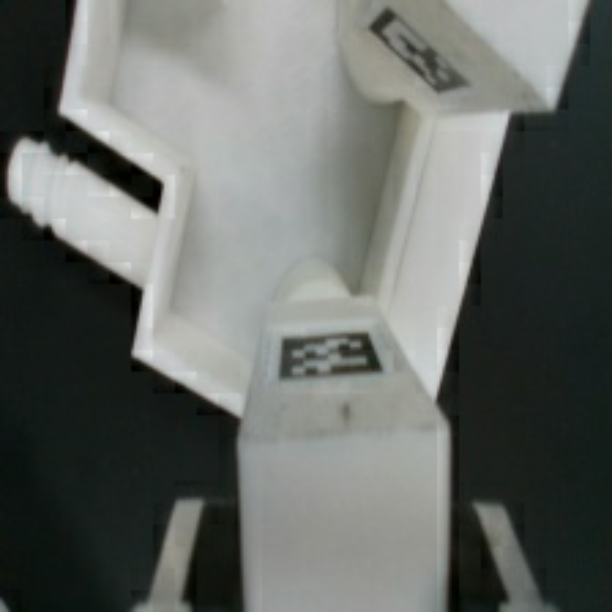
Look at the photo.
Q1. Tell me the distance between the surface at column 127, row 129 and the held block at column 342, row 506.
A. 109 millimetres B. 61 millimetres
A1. A. 109 millimetres

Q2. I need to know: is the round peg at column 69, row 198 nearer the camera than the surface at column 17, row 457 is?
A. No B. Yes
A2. B. Yes

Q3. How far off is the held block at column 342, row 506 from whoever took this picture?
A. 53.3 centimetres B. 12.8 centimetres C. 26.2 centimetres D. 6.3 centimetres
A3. D. 6.3 centimetres

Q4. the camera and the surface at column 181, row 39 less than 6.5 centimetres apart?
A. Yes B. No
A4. B. No

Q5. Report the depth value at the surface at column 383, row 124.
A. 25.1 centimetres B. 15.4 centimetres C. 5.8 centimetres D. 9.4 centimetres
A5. B. 15.4 centimetres

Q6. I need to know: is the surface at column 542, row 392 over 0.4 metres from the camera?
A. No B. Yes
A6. A. No

